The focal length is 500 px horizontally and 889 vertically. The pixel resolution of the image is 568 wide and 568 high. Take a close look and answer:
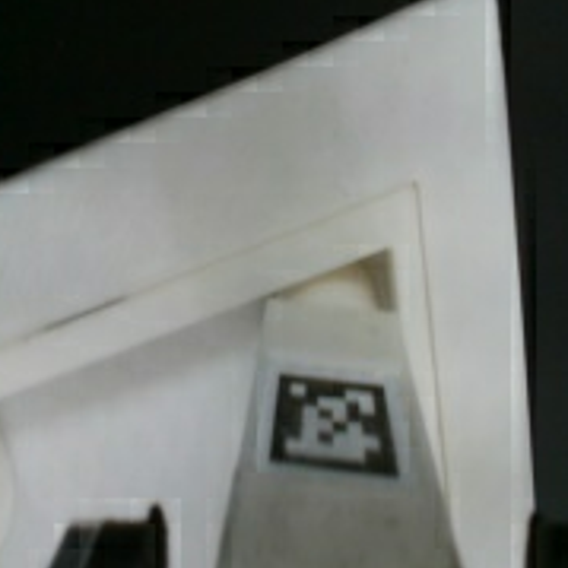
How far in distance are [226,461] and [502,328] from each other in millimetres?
82

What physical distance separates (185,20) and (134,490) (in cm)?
8.0

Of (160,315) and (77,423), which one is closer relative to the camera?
(160,315)

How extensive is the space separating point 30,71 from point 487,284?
4.84 inches

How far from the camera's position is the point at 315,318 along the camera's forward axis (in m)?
0.111

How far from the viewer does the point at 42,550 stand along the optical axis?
0.528ft

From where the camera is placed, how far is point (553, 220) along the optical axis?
137mm

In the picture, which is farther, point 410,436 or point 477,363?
point 477,363

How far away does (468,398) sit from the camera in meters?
0.116

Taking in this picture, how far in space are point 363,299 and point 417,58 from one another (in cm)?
3.3

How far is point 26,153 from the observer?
145 millimetres

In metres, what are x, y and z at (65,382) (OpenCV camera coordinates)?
(-0.064, 0.016, 0.151)

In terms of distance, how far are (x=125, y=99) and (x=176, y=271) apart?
1.56 inches

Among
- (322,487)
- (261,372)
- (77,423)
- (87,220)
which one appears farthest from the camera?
(77,423)

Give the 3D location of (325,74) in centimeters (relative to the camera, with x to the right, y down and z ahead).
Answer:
(0.9, -2.5, 10.7)

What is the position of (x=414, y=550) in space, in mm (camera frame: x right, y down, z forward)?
(17, 20, 65)

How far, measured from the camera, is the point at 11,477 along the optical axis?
6.20 inches

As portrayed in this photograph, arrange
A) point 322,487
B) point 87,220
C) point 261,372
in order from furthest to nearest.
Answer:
point 87,220 → point 261,372 → point 322,487

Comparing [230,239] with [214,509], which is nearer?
[230,239]

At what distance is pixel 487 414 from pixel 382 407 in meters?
0.043

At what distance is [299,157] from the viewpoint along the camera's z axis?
0.110 m

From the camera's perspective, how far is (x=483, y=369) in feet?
0.376

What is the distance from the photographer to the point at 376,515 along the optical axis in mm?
69
